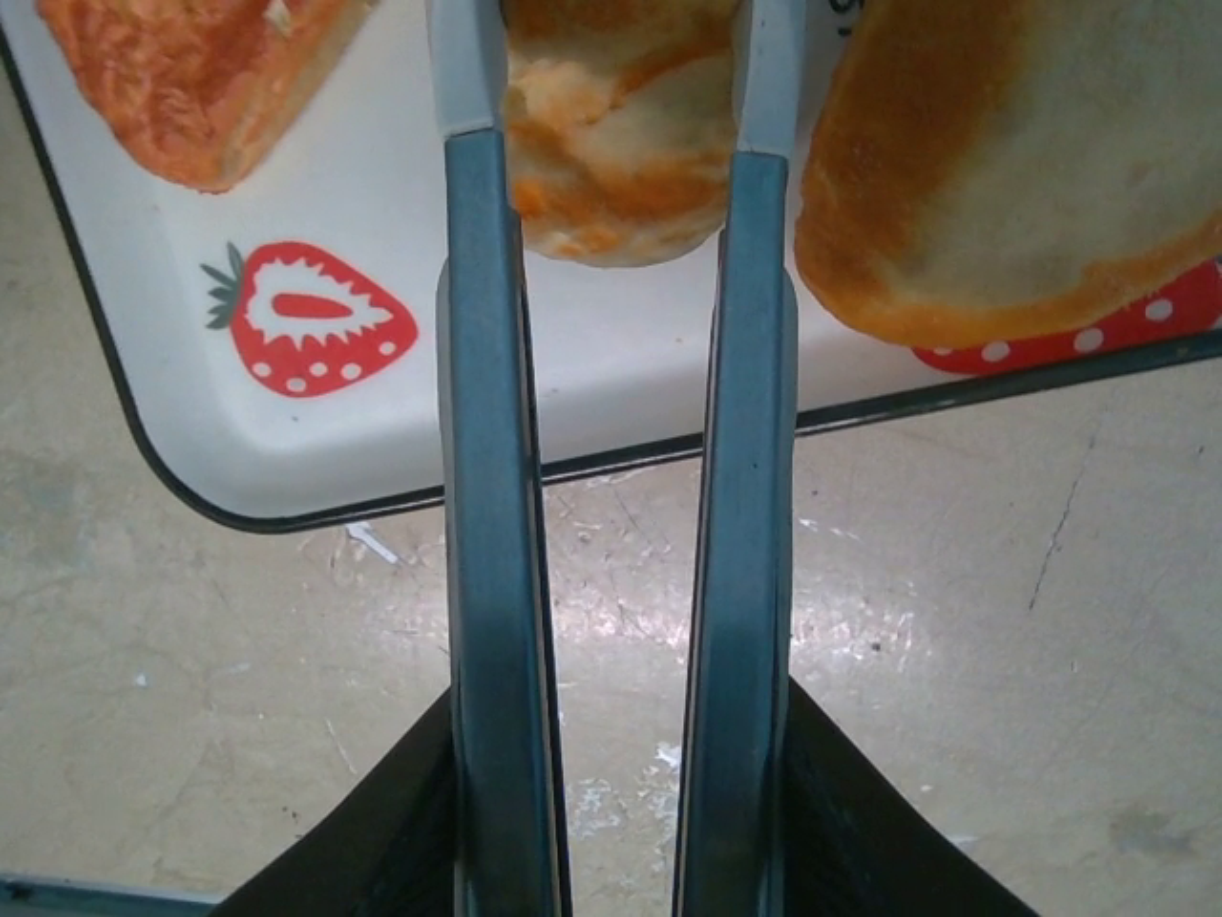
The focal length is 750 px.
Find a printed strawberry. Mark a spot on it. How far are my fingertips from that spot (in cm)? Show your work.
Where the fingertips would meet: at (622, 709), depth ≈ 9.6 cm
Printed strawberry: at (316, 329), depth ≈ 22.4 cm
Ahead = object depth - fingertip depth = 22.4 - 9.6 = 12.8 cm
Right of the fingertips ≈ -9.0 cm
Down from the fingertips ≈ -7.0 cm
Distance = √(ahead² + right² + down²) = √(12.8² + (-9.0)² + (-7.0)²) = 17.1 cm
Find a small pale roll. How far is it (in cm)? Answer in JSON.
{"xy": [617, 100], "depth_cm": 14.2}
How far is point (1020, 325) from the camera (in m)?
0.161
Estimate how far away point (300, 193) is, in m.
0.216
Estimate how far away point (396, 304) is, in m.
0.218
